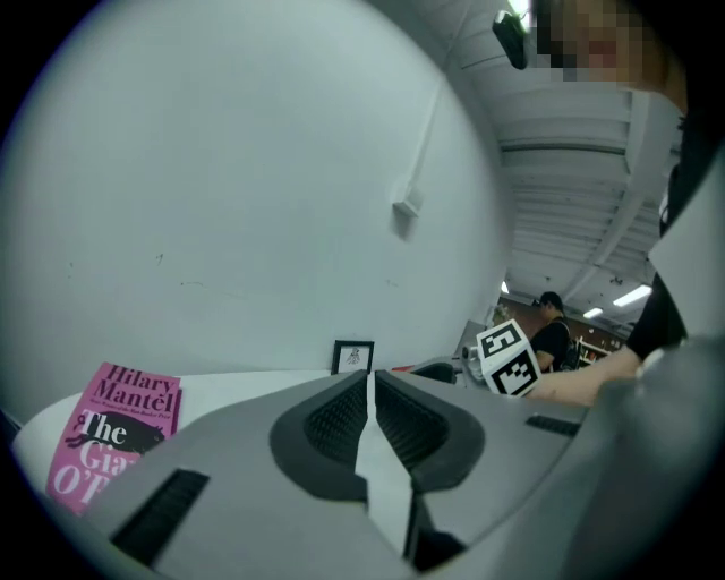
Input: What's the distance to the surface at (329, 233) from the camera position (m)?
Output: Maybe 0.399m.
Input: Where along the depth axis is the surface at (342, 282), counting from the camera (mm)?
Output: Roughly 456mm.
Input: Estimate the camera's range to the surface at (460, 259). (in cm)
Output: About 84.0cm.
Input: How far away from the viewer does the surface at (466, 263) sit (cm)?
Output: It's roughly 89.8cm from the lens.
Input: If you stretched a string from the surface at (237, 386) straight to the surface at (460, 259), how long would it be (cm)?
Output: Looks like 102.7cm.
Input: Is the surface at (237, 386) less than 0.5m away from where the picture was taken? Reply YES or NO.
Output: YES
